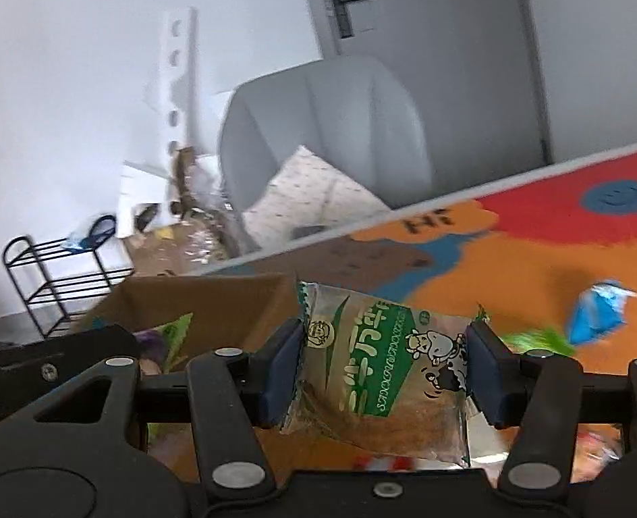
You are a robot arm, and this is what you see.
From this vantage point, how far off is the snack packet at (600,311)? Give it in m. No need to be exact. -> 0.3
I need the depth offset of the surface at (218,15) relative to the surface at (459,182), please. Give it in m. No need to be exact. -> -0.3
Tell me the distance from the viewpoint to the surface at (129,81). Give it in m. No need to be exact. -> 1.8
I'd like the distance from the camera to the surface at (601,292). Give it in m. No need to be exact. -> 0.3
